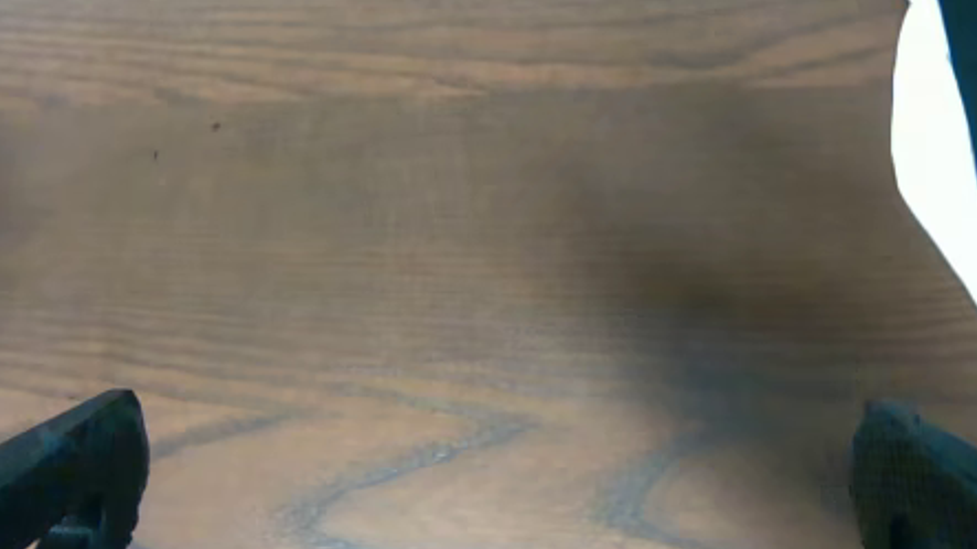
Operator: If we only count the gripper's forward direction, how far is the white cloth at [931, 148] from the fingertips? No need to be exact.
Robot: Approximately 255 mm
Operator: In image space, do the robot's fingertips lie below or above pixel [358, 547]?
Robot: Above
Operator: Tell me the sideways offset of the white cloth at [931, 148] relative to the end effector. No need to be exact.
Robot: Right 212 mm
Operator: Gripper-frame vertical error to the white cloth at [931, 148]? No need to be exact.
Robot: Down 55 mm
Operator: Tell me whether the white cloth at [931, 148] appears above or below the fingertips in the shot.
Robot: Above
